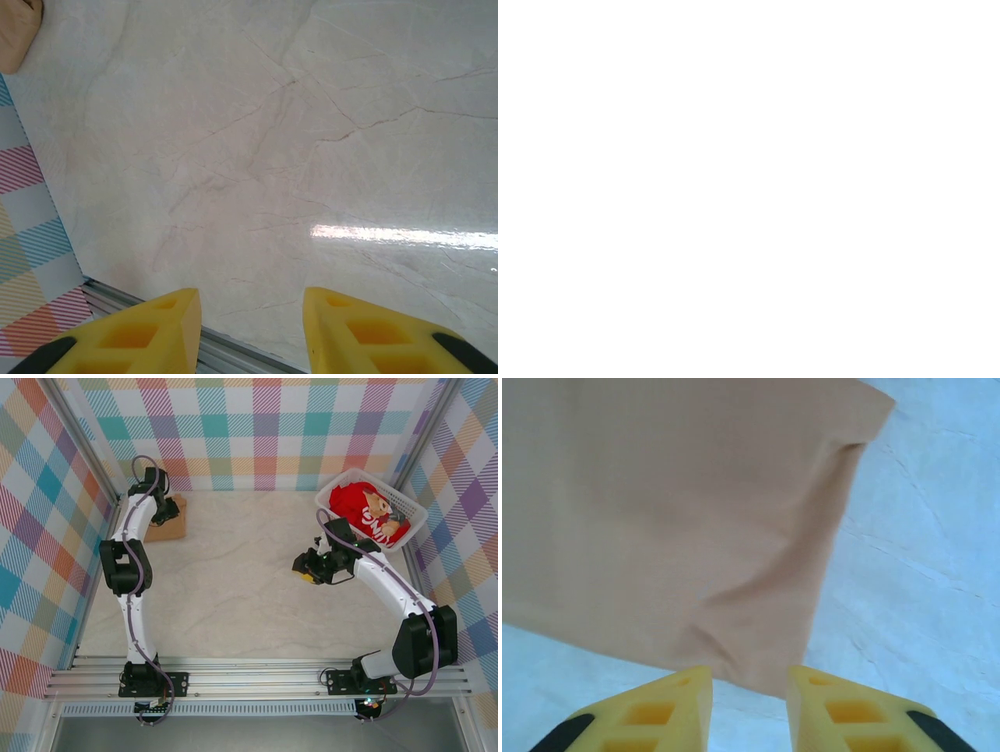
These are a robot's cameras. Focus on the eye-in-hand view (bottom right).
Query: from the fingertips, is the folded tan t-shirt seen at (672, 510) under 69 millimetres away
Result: No.
